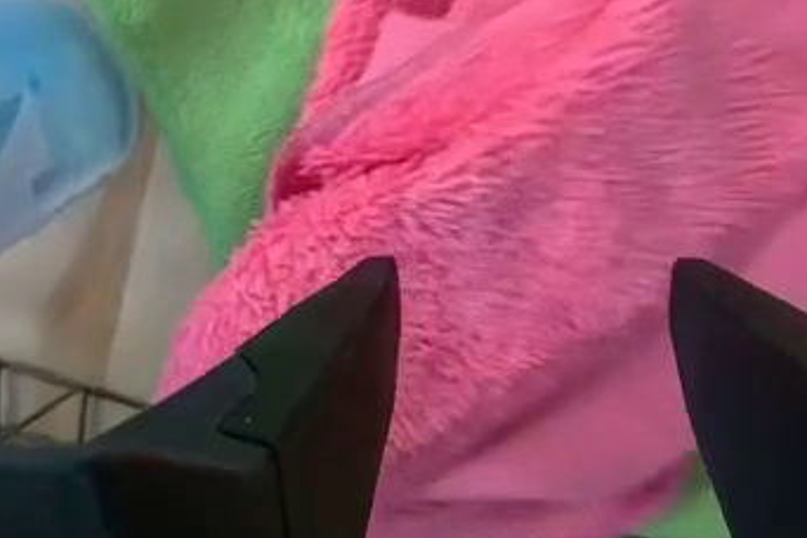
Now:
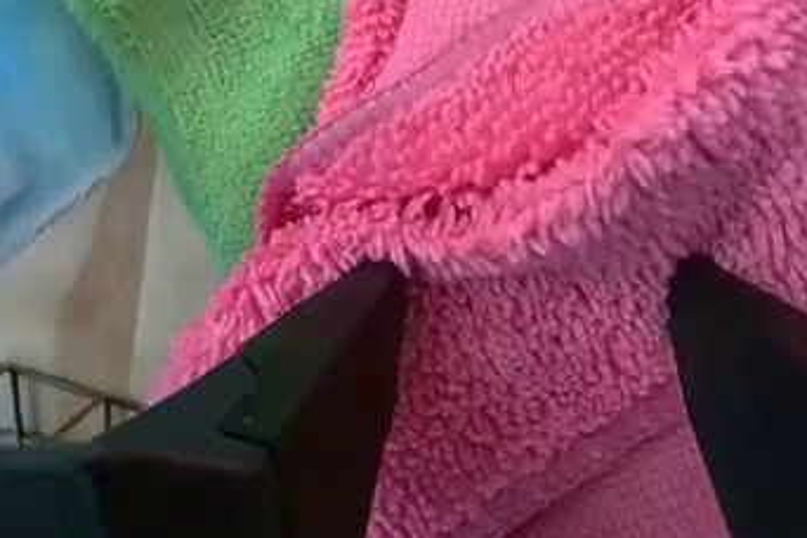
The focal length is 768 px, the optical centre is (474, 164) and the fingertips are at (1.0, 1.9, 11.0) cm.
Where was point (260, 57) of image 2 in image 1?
[253, 70]
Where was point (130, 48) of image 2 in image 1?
[146, 59]
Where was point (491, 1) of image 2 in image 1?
[446, 24]
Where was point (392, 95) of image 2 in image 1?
[385, 82]
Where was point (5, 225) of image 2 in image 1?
[40, 195]
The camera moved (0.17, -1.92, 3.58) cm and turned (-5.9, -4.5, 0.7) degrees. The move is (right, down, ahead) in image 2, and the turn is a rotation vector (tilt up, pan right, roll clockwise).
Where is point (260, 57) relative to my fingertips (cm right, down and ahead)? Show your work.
In image 1: (253, 70)
Lens distortion: small
Without the rotation = (253, 70) rotated by (5.9, 4.5, -0.7) degrees = (312, -7)
Disparity in y = -7 - 57 = -64 px
Pixels from centre = -7 - 164 = -171 px
Depth = (focal length × move down - pixels from centre × move ahead) / disparity = (768 × (-1.92) - (-171) × 3.58) / (-64) = (-1474.56 - (-612.18)) / (-64) = -862.38 / (-64) = 13.5 cm
Right of the camera = (x - centre x) × depth / focal length = (260 - 474) × 13.5 / 768 = -3.8 cm
Down from the camera = (y - centre y) × depth / focal length = (57 - 164) × 13.5 / 768 = -1.9 cm
From the fingertips = (right, down, depth) - fingertips = (-3.8, -1.9, 13.5) - (1.0, 1.9, 11.0) = (-4.8, -3.8, 2.5) cm
Is that point where the fingertips would close? no
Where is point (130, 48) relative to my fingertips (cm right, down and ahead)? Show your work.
In image 1: (146, 59)
Lens distortion: small
Without the rotation = (146, 59) rotated by (5.9, 4.5, -0.7) degrees = (208, -15)
Disparity in x = 208 - 130 = 78 px
Pixels from centre = 208 - 474 = -266 px
Depth = (focal length × move right - pixels from centre × move ahead) / disparity = (768 × 0.17 - (-266) × 3.58) / 78 = (130.56 - (-952.28)) / 78 = 1082.84 / 78 = 13.9 cm
Right of the camera = (x - centre x) × depth / focal length = (130 - 474) × 13.9 / 768 = -6.2 cm
Down from the camera = (y - centre y) × depth / focal length = (48 - 164) × 13.9 / 768 = -2.1 cm
From the fingertips = (right, down, depth) - fingertips = (-6.2, -2.1, 13.9) - (1.0, 1.9, 11.0) = (-7.2, -4.0, 2.9) cm
Is that point where the fingertips would close? no
